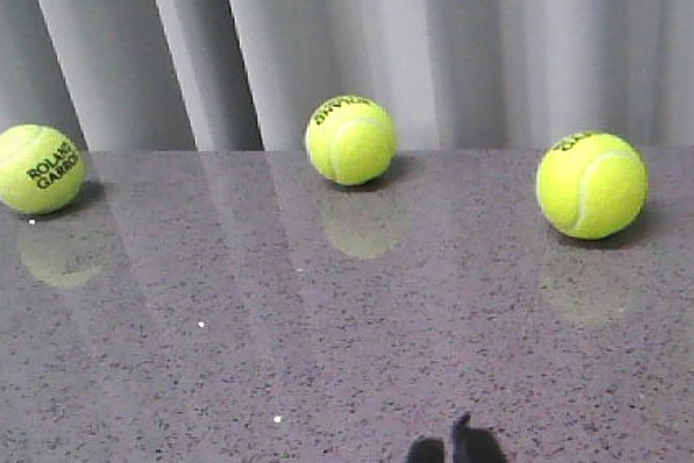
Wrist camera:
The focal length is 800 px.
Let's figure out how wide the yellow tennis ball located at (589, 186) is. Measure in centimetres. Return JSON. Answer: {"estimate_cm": 7}
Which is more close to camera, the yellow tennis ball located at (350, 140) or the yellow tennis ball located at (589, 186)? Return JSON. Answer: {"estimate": "yellow tennis ball located at (589, 186)"}
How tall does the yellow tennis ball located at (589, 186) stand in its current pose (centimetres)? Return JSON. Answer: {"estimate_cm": 6}
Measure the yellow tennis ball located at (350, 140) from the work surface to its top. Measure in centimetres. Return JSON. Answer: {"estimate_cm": 6}
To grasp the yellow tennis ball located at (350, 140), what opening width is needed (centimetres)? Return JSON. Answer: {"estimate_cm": 6}
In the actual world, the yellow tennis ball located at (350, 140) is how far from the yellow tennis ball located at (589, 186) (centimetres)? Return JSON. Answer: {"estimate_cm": 20}
